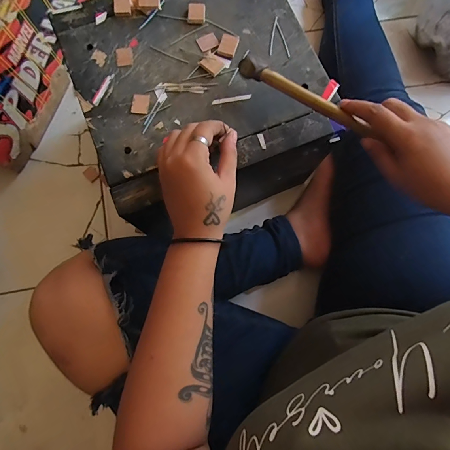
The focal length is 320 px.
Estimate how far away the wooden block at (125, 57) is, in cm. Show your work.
Endpoints: (124, 47), (124, 66)
Physical size ≈ 2.2 cm
Size in pixels = 66 - 47 = 19 px
Depth = focal length * physical size / size in pixels = 320 * 2.2 / 19 = 37.1 cm
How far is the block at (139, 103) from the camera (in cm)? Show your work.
Endpoints: (140, 94), (140, 114)
Physical size ≈ 2.3 cm
Size in pixels = 114 - 94 = 20 px
Depth = focal length * physical size / size in pixels = 320 * 2.3 / 20 = 36.8 cm
